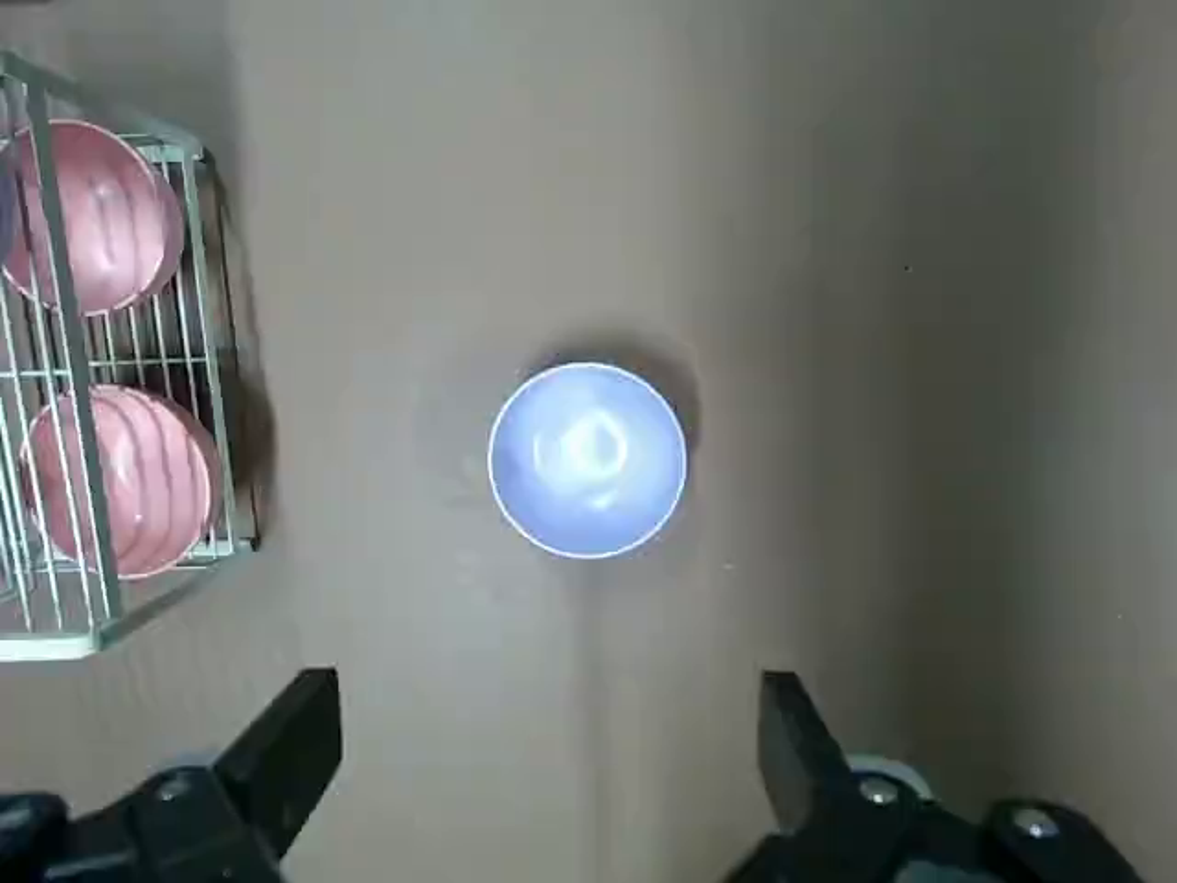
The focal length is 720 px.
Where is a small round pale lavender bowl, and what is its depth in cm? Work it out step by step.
Location: (589, 460)
Endpoints: (486, 460), (688, 460)
Apparent size = 688 - 486 = 202 px
Physical size ~ 13.7 cm
Distance = focal length * physical size / apparent size = 720 * 13.7 / 202 = 48.8 cm
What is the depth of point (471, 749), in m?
0.57
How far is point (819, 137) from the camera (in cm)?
48.9
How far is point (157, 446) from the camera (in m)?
0.48
